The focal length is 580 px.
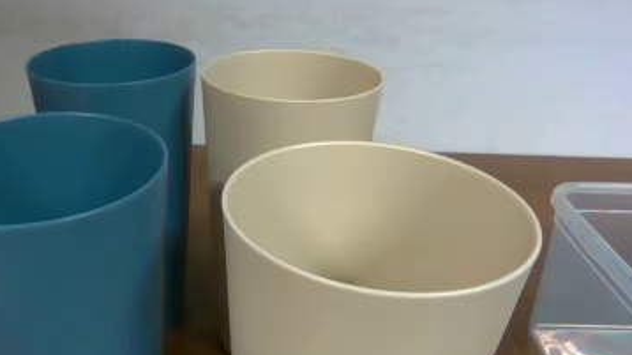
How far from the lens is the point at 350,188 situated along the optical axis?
218 millimetres

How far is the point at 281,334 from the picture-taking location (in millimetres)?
148

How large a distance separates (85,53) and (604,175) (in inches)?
20.43

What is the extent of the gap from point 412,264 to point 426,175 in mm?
35

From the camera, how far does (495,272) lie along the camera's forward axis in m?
0.18

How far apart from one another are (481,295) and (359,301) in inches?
1.15

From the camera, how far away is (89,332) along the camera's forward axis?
0.569 feet

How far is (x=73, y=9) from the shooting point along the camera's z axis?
55.4cm

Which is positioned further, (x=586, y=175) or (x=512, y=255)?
(x=586, y=175)

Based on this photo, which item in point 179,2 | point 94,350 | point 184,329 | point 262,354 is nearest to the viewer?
point 262,354

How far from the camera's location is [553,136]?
656mm

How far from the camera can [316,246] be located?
0.740ft

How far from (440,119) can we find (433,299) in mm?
521

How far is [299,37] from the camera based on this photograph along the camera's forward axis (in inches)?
23.13

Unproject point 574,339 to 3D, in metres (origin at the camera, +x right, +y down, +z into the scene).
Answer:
(0.137, 0.088, 0.329)

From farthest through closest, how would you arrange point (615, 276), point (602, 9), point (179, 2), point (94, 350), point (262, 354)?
1. point (602, 9)
2. point (179, 2)
3. point (615, 276)
4. point (94, 350)
5. point (262, 354)

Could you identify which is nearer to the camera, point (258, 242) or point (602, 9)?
point (258, 242)

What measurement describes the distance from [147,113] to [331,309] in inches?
6.55

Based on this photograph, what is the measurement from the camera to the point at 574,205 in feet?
1.14

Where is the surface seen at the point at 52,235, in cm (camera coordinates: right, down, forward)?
(-7.3, 1.6, 14.9)

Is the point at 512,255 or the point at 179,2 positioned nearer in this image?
the point at 512,255

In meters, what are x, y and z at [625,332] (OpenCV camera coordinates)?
(0.139, 0.071, 0.282)

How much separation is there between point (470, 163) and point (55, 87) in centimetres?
46.6
